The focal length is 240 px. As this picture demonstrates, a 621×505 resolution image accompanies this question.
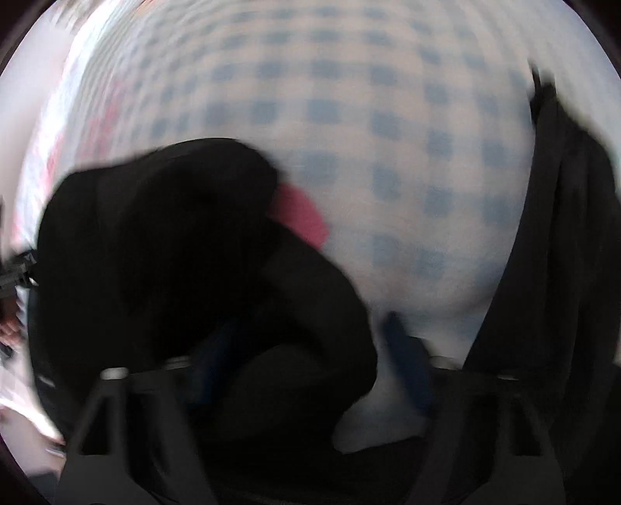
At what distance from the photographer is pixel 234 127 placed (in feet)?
0.39

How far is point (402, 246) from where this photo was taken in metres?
0.10

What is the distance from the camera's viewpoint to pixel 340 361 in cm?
9.1

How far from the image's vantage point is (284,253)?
0.343 ft

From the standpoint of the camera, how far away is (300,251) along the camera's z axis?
10.6 cm

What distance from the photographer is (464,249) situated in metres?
0.09

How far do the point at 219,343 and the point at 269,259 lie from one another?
0.04m

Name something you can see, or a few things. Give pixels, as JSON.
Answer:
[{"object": "black garment", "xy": [174, 253]}]

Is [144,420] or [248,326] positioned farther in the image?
[248,326]

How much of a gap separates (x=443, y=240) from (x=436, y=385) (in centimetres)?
6.3

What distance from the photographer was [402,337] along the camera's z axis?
0.299 feet

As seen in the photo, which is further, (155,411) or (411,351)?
(411,351)

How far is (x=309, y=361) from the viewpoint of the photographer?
91 millimetres

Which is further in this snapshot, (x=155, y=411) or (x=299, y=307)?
(x=299, y=307)

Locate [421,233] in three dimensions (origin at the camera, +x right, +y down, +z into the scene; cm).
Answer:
(5.0, -1.1, 9.9)

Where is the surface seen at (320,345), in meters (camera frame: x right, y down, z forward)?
(0.004, 0.035, 0.091)

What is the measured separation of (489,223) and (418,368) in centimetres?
7.5

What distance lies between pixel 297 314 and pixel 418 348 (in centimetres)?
5.1
